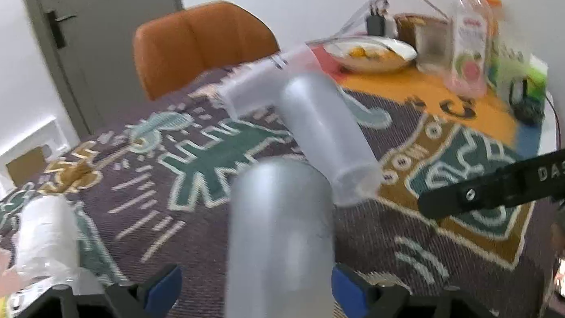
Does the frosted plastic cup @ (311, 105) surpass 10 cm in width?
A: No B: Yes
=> A
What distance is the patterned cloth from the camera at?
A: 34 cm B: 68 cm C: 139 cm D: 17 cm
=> A
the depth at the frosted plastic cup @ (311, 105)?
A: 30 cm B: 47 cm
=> A
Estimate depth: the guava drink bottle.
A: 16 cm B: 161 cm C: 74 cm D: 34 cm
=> D
